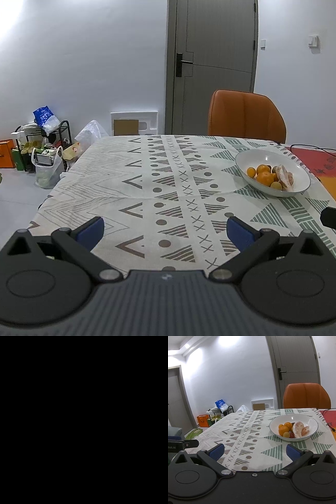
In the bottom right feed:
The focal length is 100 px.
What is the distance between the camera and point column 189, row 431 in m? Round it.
2.49
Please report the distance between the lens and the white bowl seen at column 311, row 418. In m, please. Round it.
0.37
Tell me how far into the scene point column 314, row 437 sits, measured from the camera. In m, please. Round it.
0.31
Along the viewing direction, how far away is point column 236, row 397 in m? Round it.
2.03
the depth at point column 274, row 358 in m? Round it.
1.46
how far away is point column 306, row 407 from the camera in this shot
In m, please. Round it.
0.80
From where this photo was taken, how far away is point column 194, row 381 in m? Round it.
2.20
